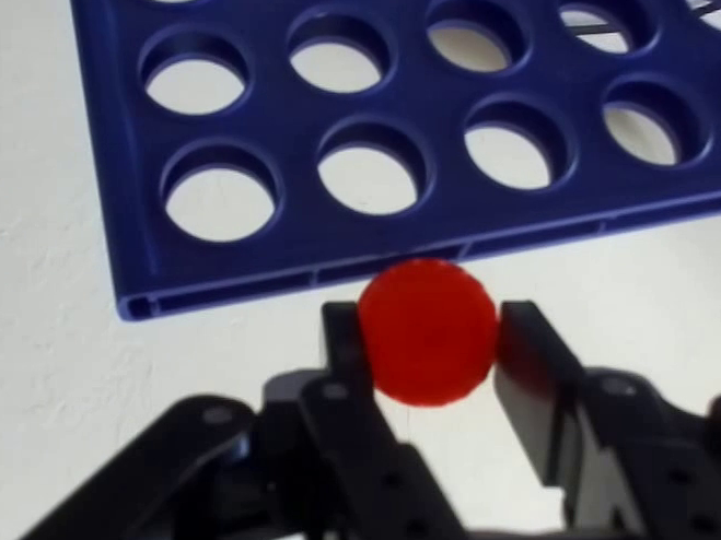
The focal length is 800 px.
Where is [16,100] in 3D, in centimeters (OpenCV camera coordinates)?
(-13.2, -6.5, 29.6)

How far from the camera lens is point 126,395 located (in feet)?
0.93

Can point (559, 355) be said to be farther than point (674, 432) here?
Yes

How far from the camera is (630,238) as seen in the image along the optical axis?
720 millimetres

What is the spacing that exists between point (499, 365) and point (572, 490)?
3.7cm

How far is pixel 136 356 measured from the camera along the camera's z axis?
29.3cm

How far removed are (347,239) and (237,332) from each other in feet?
0.57

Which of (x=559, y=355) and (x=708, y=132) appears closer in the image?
(x=559, y=355)

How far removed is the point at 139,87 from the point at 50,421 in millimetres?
134

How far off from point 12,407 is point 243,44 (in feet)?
0.48

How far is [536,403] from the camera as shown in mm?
147

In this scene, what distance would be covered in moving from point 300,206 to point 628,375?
2.94 inches

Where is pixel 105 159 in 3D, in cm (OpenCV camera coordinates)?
(-5.5, -2.4, 17.0)

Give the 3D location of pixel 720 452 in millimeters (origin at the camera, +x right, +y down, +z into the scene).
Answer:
(52, 27, 123)

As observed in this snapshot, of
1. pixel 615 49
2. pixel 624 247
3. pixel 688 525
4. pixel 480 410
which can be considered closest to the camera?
pixel 688 525

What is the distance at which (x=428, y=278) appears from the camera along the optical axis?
0.16 m

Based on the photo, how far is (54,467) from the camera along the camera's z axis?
0.25m

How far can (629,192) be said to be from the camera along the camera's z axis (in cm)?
18.6

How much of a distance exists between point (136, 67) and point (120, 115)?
0.01 metres

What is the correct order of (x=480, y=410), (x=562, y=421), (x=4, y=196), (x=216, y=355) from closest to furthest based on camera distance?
(x=562, y=421)
(x=4, y=196)
(x=216, y=355)
(x=480, y=410)

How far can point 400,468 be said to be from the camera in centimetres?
10.0

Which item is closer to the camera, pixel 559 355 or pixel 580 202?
pixel 559 355

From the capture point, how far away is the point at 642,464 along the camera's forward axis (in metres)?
0.10
